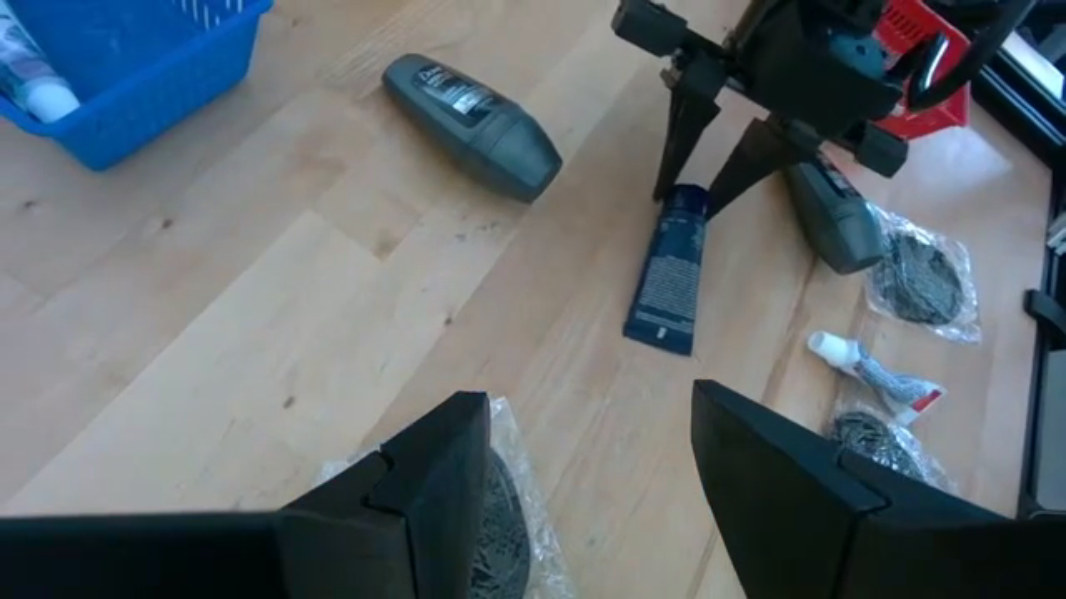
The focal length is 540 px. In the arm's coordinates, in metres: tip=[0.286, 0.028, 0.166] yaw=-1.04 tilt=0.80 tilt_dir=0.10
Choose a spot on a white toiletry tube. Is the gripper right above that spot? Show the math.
White toiletry tube: pixel (35, 89)
Where the gripper would land: (417, 463)
Error right in the picture ≈ -0.176 m
Error up in the picture ≈ 0.146 m
Picture right, in the arm's axes = (cos(yaw), sin(yaw)) = (cos(-1.04), sin(-1.04)) = (0.506, -0.862)
Picture up, in the arm's axes = (-sin(yaw), cos(yaw)) = (0.862, 0.506)
Move = error right * picture right + error up * picture up = -0.176 * (0.506, -0.862) + 0.146 * (0.862, 0.506) = (0.037, 0.226) m
New position = tip + move = (0.286, 0.028) + (0.037, 0.226) = (0.323, 0.254) m
Distance to move = sqrt(0.037^2 + 0.226^2) = 0.229 m
Lined up (within 0.02 m)? 0.229 >= 0.02, so no
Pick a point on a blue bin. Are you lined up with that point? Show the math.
Blue bin: pixel (154, 77)
Where the gripper would land: (417, 463)
Error right in the picture ≈ -0.128 m
Error up in the picture ≈ 0.143 m
Picture right, in the arm's axes = (cos(yaw), sin(yaw)) = (cos(-1.04), sin(-1.04)) = (0.506, -0.862)
Picture up, in the arm's axes = (-sin(yaw), cos(yaw)) = (0.862, 0.506)
Move = error right * picture right + error up * picture up = -0.128 * (0.506, -0.862) + 0.143 * (0.862, 0.506) = (0.058, 0.183) m
New position = tip + move = (0.286, 0.028) + (0.058, 0.183) = (0.344, 0.211) m
Distance to move = sqrt(0.058^2 + 0.183^2) = 0.192 m
Lined up (within 0.02 m)? 0.192 >= 0.02, so no
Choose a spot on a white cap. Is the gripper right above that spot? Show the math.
White cap: pixel (838, 350)
Where the gripper would land: (417, 463)
Error right in the picture ≈ 0.267 m
Error up in the picture ≈ 0.076 m
Picture right, in the arm's axes = (cos(yaw), sin(yaw)) = (cos(-1.04), sin(-1.04)) = (0.506, -0.862)
Picture up, in the arm's axes = (-sin(yaw), cos(yaw)) = (0.862, 0.506)
Move = error right * picture right + error up * picture up = 0.267 * (0.506, -0.862) + 0.076 * (0.862, 0.506) = (0.201, -0.192) m
New position = tip + move = (0.286, 0.028) + (0.201, -0.192) = (0.487, -0.164) m
Distance to move = sqrt(0.201^2 + (-0.192)^2) = 0.278 m
Lined up (within 0.02 m)? 0.278 >= 0.02, so no
